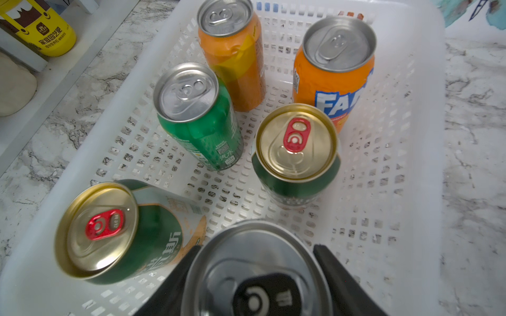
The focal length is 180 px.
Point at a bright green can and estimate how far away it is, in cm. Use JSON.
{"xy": [202, 126], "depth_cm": 13.8}
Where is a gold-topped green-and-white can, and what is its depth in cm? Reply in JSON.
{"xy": [296, 175], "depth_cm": 10.8}
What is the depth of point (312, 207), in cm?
21.0
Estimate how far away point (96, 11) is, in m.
0.376
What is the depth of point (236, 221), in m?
0.213
